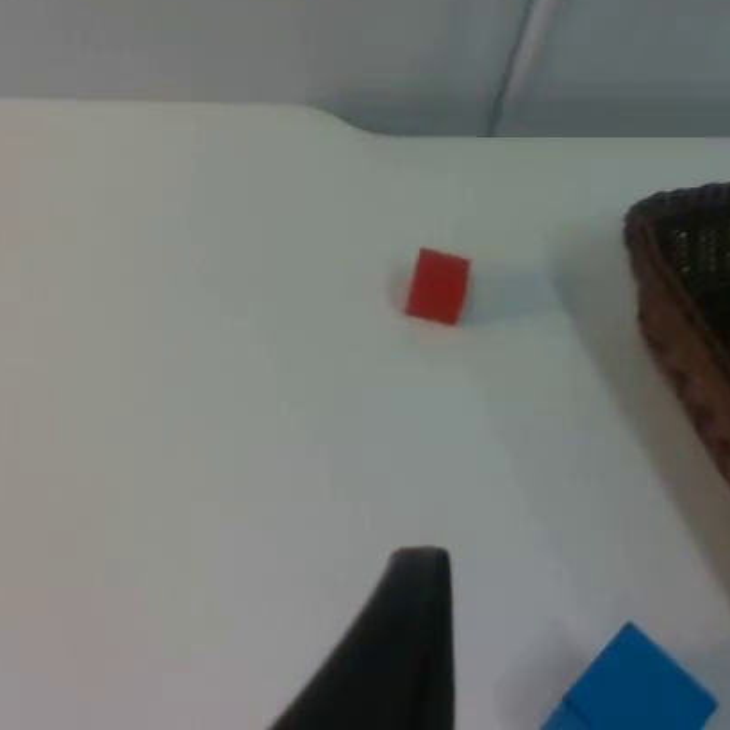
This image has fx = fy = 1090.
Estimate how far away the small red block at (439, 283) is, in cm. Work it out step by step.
Physical size ≈ 3.7 cm
Opposite edges: (430, 320), (447, 254)
Size in pixels = √((447 - 430)² + (320 - 254)²) = 68 px
Depth = focal length × physical size / size in pixels = 1090 × 3.7 / 68 = 59.3 cm
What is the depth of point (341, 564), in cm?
50.1
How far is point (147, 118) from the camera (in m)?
0.648
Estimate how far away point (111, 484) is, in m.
0.498
